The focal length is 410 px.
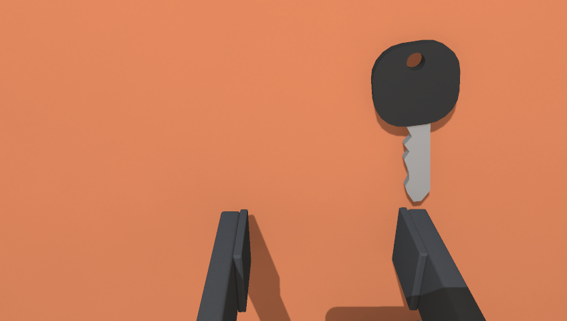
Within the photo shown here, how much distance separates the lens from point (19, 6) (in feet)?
0.300

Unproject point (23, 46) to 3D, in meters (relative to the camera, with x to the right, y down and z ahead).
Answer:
(-0.061, -0.027, 0.096)

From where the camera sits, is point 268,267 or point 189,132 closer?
point 189,132

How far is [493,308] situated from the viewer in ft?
0.421

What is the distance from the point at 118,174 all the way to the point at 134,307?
0.051m

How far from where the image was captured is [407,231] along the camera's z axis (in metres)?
0.103

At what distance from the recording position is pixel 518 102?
97 millimetres

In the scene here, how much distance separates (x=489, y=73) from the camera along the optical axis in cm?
9.4

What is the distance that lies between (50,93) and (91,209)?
0.035 meters

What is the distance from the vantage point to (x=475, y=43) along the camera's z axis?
0.091 metres

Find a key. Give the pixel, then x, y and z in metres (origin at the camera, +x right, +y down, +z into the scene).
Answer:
[416,101], at (0.031, -0.014, 0.094)

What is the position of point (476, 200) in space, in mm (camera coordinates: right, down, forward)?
(52, 11, 110)

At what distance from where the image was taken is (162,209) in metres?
0.116

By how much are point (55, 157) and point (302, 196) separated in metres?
0.067

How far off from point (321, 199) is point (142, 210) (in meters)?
0.051

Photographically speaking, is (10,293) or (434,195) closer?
(434,195)

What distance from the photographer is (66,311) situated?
138 mm
